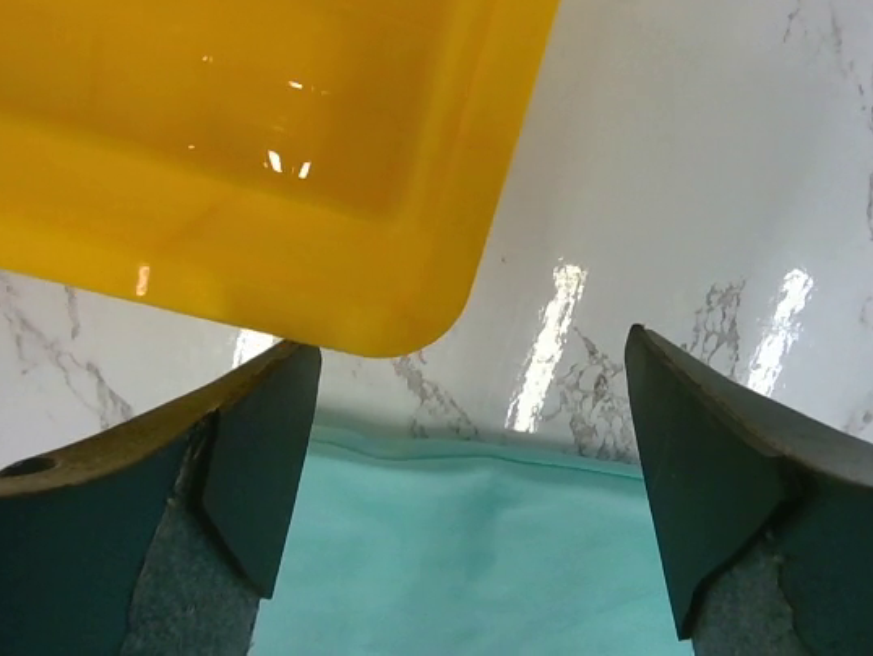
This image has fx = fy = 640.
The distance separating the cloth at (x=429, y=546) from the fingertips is 10.8 centimetres.
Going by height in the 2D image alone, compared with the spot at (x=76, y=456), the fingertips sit higher.
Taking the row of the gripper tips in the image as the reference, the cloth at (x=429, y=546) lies below it.
